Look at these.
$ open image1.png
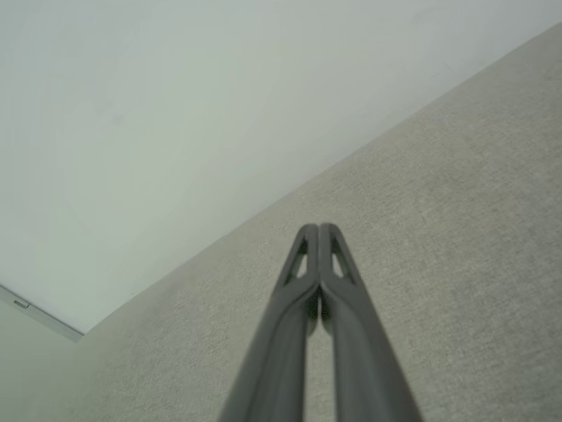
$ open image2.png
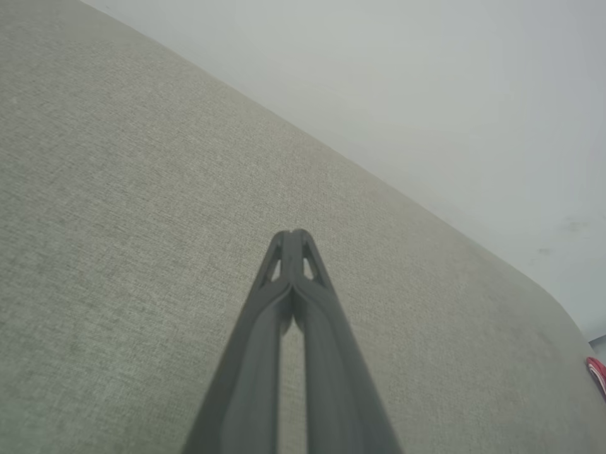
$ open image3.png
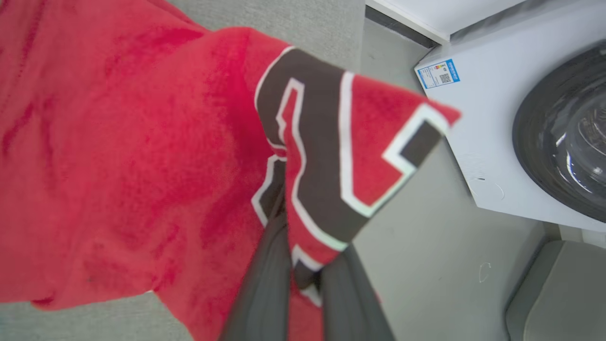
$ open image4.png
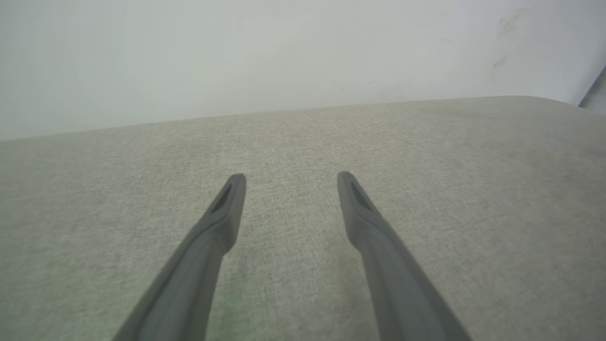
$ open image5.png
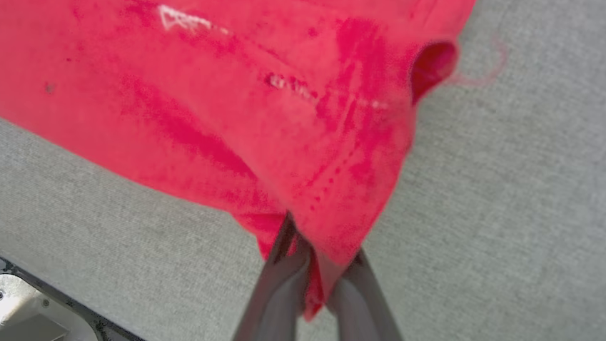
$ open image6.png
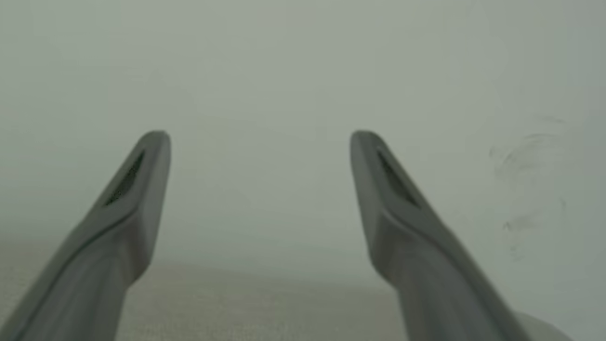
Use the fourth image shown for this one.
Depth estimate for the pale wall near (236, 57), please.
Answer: 42.5 cm.
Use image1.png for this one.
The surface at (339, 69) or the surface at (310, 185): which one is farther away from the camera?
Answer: The surface at (339, 69).
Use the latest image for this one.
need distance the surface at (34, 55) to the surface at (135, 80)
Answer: 14.1 cm.
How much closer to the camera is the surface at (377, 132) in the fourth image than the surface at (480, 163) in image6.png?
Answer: 36.9 cm.
